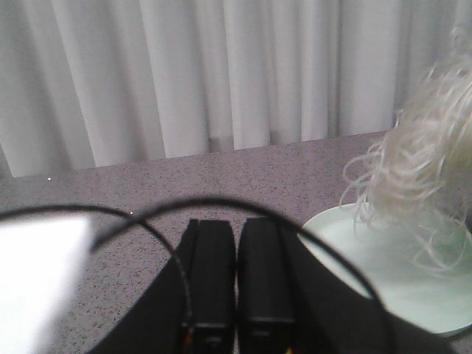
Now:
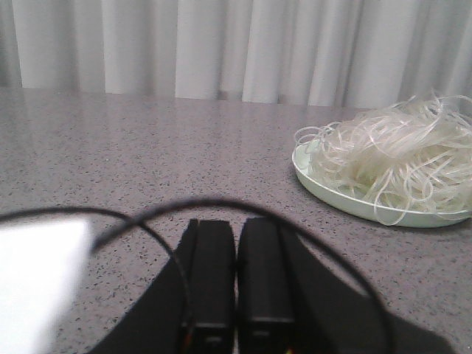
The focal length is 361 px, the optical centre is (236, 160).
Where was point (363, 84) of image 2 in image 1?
[354, 109]
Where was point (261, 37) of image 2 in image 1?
[242, 86]
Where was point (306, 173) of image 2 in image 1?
hidden
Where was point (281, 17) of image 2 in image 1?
[259, 61]
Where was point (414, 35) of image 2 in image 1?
[400, 53]
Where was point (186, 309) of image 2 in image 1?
on the gripper
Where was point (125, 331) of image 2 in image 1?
on the gripper
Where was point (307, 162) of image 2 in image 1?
hidden
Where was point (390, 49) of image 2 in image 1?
[377, 72]
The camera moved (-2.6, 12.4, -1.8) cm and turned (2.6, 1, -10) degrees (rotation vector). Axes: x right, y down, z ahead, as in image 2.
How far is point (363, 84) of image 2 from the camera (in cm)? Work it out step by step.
Same point in image 1: (354, 109)
Lens distortion: small
With the camera's turn undone = (354, 109) rotated by (-2.6, -1, 10) degrees = (352, 146)
Shift in y = 146 - 84 = 62 px
Pixels from centre = 146 - 160 = -14 px
Depth = (focal length * move down - pixels from centre * move ahead) / shift = (361 * 12.4 - (-14) * (-1.8)) / 62 = (4476.4 - 25.2) / 62 = 4451.2 / 62 = 71.8 cm
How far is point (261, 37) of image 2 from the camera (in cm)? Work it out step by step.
Same point in image 1: (242, 86)
Lens distortion: small
With the camera's turn undone = (242, 86) rotated by (-2.6, -1, 10) degrees = (247, 104)
Shift in y = 104 - 37 = 67 px
Pixels from centre = 104 - 160 = -56 px
Depth = (focal length * move down - pixels from centre * move ahead) / shift = (361 * 12.4 - (-56) * (-1.8)) / 67 = (4476.4 - 100.8) / 67 = 4375.6 / 67 = 65.3 cm
